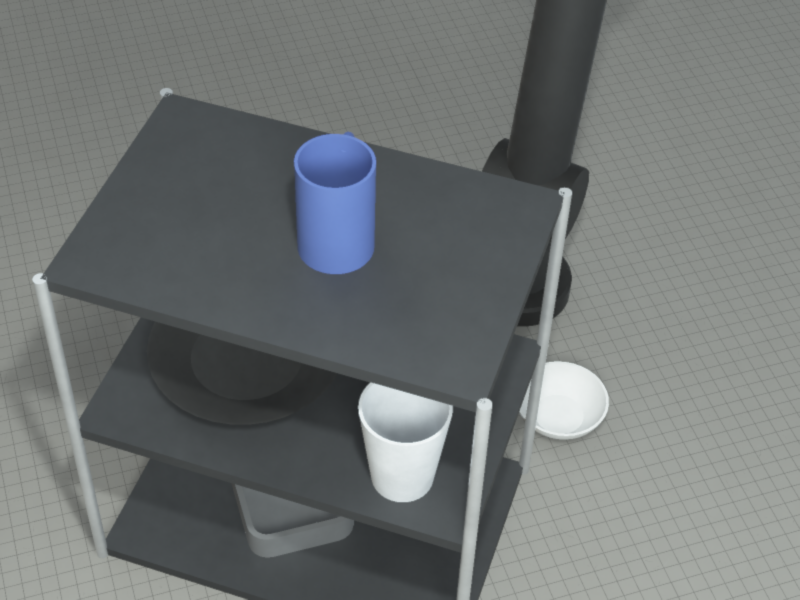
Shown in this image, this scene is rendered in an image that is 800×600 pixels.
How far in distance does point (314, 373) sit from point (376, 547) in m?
0.254

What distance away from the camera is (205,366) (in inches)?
62.31

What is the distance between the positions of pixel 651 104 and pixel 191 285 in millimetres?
1084

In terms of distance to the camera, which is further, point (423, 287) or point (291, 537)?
point (291, 537)

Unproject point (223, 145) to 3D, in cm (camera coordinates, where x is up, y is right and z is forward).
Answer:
(15.2, -17.4, 148.4)

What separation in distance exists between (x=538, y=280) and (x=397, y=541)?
0.409m

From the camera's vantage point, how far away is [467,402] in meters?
1.287

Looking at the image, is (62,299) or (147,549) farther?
(62,299)

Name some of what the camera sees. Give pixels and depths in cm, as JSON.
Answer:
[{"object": "cup", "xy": [402, 424], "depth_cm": 149.2}, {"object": "bowl", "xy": [568, 401], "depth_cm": 186.7}]

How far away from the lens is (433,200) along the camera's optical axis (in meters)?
1.441

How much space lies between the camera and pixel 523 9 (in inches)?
94.00

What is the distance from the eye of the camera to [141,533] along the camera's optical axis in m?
1.713

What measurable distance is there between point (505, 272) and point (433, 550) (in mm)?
453

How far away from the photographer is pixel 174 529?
5.635ft

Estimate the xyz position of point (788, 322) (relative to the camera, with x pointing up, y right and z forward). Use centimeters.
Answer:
(-2.9, 50.7, 196.7)

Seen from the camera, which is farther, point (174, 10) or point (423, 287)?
point (174, 10)

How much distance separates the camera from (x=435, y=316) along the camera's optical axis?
4.411ft

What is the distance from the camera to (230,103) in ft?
7.291
